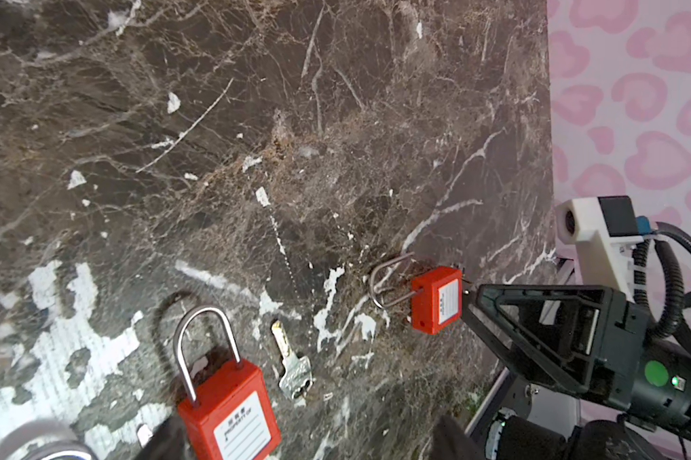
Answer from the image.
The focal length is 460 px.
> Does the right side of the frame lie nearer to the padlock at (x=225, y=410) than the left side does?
no
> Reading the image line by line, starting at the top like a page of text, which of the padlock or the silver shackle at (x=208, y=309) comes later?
the padlock
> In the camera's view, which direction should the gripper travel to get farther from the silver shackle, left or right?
right
